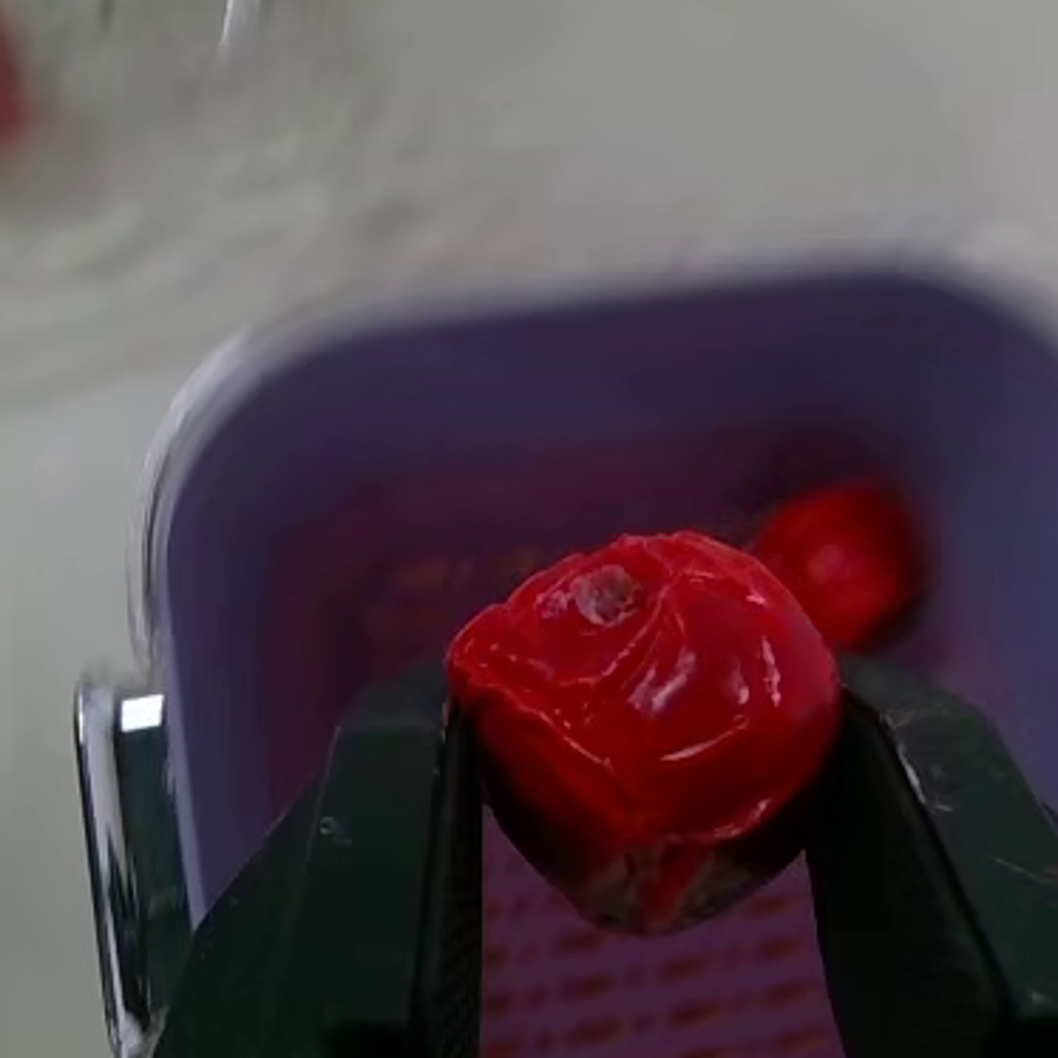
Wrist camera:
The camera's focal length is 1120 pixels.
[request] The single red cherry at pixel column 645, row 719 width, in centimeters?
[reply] 2.7
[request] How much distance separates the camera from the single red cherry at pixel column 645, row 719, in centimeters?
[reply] 7.5
